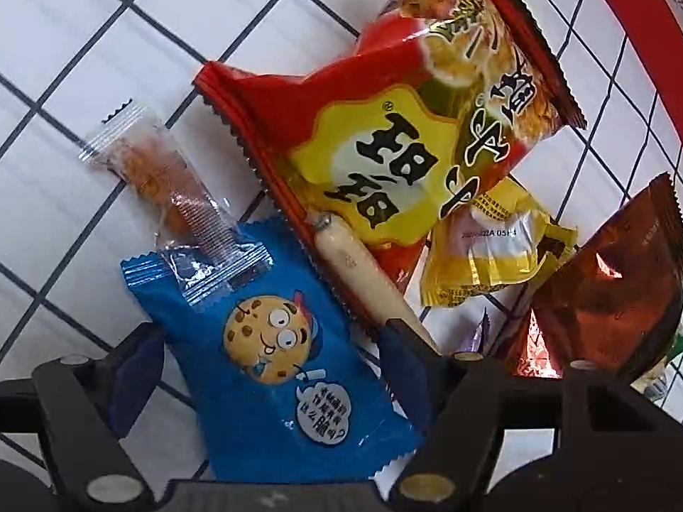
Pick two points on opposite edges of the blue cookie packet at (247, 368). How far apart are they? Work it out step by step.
True size ≈ 5.3 cm
Opposite edges: (192, 394), (348, 323)
Apparent size = √((348 - 192)² + (394 - 323)²) = 171 px
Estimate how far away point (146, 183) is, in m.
0.159
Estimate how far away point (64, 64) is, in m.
0.161
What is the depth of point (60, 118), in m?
0.160
